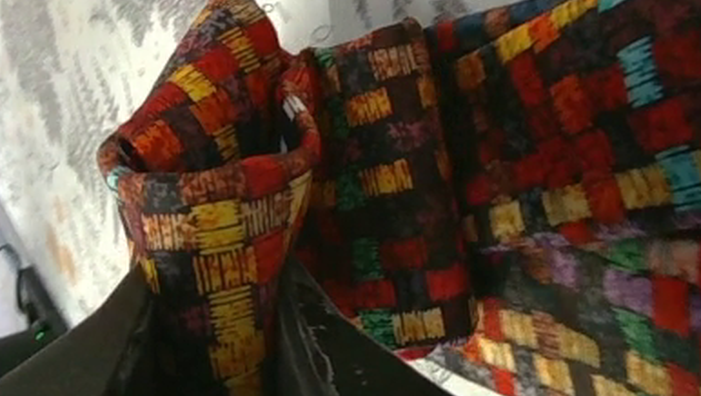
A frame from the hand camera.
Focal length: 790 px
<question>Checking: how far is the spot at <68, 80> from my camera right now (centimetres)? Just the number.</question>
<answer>39.1</answer>
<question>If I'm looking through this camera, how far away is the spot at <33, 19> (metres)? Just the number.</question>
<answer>0.428</answer>
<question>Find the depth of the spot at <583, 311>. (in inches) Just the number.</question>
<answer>5.3</answer>
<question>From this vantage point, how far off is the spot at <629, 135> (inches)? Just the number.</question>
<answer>4.3</answer>
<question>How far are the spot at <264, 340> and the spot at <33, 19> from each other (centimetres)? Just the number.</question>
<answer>37.9</answer>
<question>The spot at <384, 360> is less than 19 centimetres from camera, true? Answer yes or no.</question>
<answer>yes</answer>
